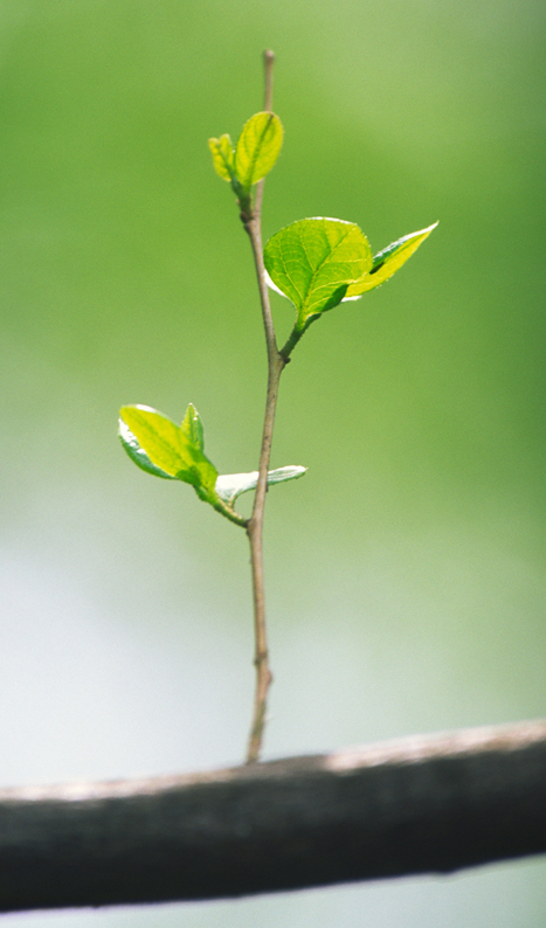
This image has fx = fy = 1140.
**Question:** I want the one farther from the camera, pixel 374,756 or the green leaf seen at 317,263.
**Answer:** The green leaf seen at 317,263.

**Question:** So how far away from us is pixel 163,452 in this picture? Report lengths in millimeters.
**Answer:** ~232mm.

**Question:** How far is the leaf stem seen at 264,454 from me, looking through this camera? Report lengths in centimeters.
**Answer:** ~22.6cm.

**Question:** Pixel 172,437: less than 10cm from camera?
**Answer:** No.

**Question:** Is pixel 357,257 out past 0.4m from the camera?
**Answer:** No.

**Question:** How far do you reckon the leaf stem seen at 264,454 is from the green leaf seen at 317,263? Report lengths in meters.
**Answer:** ~0.044m.

